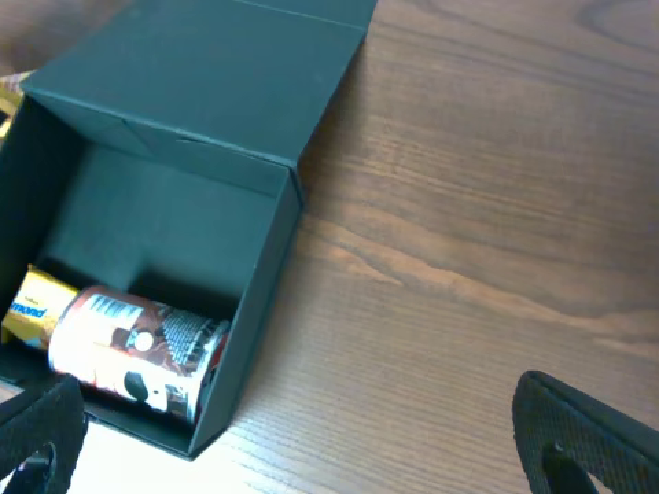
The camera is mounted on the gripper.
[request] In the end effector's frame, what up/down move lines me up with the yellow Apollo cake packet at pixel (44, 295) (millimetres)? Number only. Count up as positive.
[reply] -98
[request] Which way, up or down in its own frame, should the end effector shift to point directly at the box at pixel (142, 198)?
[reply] down
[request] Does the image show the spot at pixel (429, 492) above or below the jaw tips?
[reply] Below.
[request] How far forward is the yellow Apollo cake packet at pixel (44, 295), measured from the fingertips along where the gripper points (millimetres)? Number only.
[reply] 207
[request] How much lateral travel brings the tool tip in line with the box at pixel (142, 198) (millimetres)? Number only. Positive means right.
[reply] -124
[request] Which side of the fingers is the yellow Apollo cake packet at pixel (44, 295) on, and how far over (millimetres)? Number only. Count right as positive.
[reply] -183
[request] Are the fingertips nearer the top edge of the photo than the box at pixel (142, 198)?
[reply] No.
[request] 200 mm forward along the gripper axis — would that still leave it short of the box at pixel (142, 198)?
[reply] Yes.
